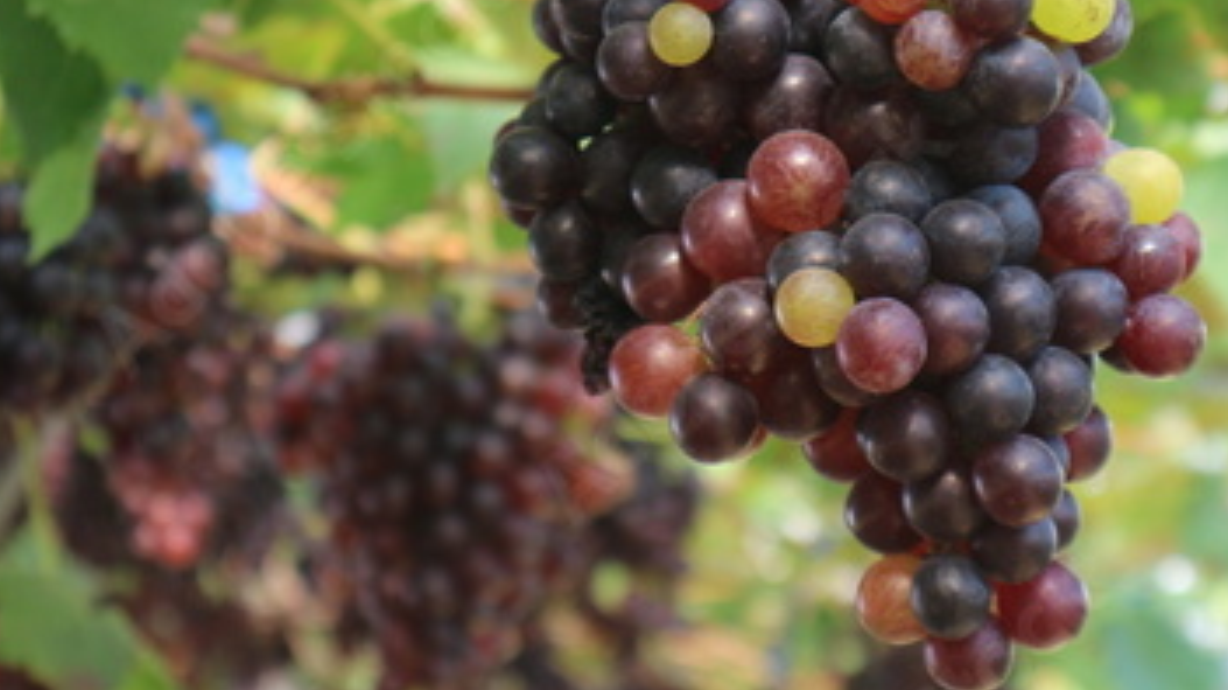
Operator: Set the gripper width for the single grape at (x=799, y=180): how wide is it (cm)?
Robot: 2.0 centimeters
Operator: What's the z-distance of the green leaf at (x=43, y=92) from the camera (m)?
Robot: 0.771 meters
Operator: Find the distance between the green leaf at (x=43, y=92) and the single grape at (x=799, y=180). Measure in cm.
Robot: 33.2 centimeters
